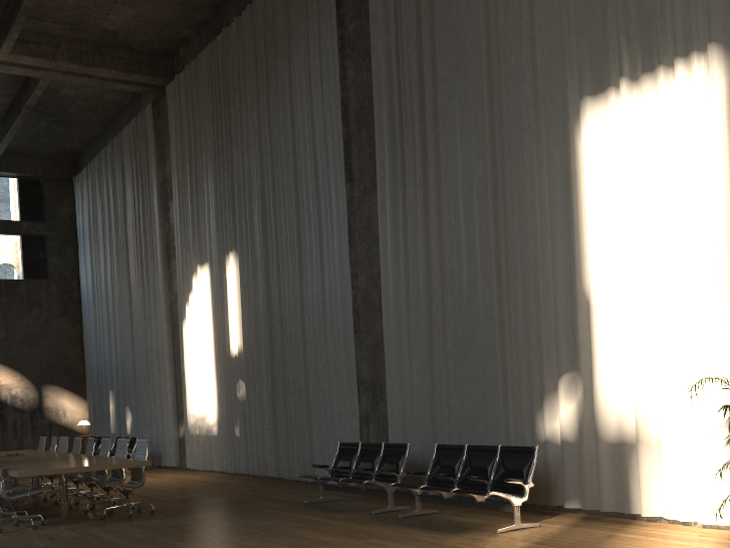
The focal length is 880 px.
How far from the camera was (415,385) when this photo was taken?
12.1 m

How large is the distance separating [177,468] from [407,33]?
12480 millimetres

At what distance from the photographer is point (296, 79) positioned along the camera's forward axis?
15.4m

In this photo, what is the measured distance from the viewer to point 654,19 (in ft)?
28.9

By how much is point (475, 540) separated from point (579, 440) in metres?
1.88

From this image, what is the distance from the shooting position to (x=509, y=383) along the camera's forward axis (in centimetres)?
1032

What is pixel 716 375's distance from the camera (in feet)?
25.9

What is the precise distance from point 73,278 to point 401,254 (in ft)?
61.8

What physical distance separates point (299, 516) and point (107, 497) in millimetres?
3460

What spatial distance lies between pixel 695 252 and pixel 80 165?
2351 cm

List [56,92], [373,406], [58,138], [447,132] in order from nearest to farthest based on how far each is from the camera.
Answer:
[447,132]
[373,406]
[56,92]
[58,138]

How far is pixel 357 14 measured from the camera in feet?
46.1

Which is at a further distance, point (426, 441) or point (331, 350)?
point (331, 350)

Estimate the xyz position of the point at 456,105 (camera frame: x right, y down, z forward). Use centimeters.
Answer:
(116, -210, 1152)

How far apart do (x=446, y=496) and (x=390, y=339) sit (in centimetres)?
348

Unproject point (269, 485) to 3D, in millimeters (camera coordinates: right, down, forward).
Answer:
(-1685, 3680, 15238)

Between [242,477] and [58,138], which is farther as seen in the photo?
[58,138]

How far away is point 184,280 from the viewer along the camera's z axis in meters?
20.1

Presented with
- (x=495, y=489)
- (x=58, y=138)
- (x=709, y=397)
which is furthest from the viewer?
(x=58, y=138)

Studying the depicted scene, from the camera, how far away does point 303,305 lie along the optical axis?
1503 centimetres

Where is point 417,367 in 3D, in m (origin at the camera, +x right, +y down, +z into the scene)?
(0.71, 1.27, 12.01)

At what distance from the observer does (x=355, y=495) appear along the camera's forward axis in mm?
12780
